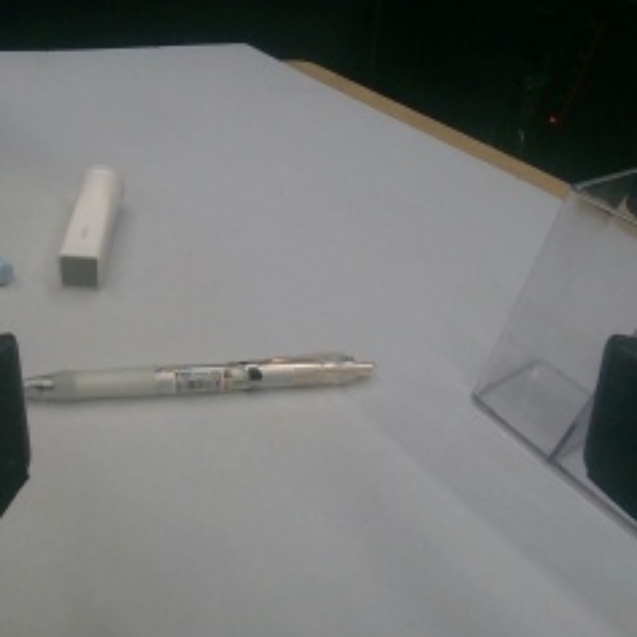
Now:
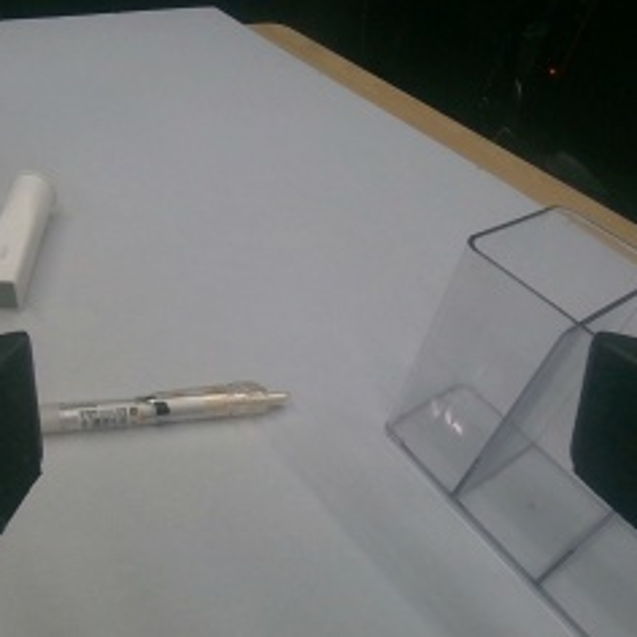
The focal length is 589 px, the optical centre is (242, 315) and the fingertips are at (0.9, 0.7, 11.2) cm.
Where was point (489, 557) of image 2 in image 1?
[595, 515]
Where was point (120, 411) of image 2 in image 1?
[214, 374]
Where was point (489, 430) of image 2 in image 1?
[579, 401]
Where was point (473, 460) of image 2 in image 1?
[568, 426]
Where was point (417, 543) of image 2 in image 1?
[521, 502]
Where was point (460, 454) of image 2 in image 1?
[553, 422]
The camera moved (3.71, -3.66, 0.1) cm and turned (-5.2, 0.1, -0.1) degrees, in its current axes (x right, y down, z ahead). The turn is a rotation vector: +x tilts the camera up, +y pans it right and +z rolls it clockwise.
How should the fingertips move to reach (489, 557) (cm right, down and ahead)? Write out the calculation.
Match in image 1: (595, 515)
Lens distortion: small
Corrected for the turn = (595, 515) rotated by (5.2, -0.1, 0.1) degrees = (584, 457)
Parallax in y = 457 - 557 = -100 px
Pixels from centre = 457 - 315 = 142 px
Depth = (focal length * move down - pixels from centre * move ahead) / parallax = (589 * (-3.66) - 142 * 0.1) / (-100) = (-2155.74 - 14.2) / (-100) = -2169.94 / (-100) = 21.7 cm
Right of the camera = (x - centre x) * depth / focal length = (489 - 242) * 21.7 / 589 = 9.1 cm
Down from the camera = (y - centre y) * depth / focal length = (557 - 315) * 21.7 / 589 = 8.9 cm
Offset = (right, down, depth) - fingertips = (9.1, 8.9, 21.7) - (0.9, 0.7, 11.2) = (8.2, 8.2, 10.5) cm
Between the fingers? no
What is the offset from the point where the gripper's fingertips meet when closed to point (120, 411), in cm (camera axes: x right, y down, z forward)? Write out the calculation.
Match in image 1: (214, 374)
Lens distortion: small
Corrected for the turn = (214, 374) rotated by (5.2, -0.1, 0.1) degrees = (213, 320)
Parallax in x = 213 - 120 = 93 px
Pixels from centre = 213 - 242 = -29 px
Depth = (focal length * move right - pixels from centre * move ahead) / parallax = (589 * 3.71 - (-29) * 0.1) / 93 = (2185.19 - (-2.9)) / 93 = 2188.09 / 93 = 23.5 cm
Right of the camera = (x - centre x) * depth / focal length = (120 - 242) * 23.5 / 589 = -4.9 cm
Down from the camera = (y - centre y) * depth / focal length = (411 - 315) * 23.5 / 589 = 3.8 cm
Offset = (right, down, depth) - fingertips = (-4.9, 3.8, 23.5) - (0.9, 0.7, 11.2) = (-5.8, 3.1, 12.3) cm
Between the fingers? no
